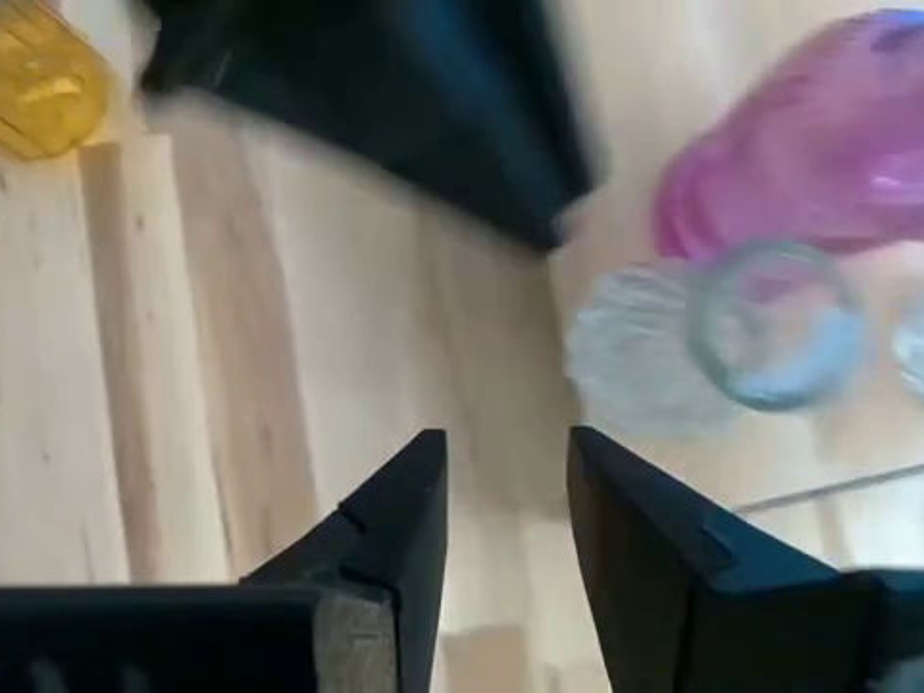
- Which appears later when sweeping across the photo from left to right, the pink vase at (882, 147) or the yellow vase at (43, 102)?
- The pink vase.
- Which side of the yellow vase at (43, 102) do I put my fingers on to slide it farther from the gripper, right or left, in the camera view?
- Right.
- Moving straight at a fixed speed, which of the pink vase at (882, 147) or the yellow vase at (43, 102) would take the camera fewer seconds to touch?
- The pink vase.
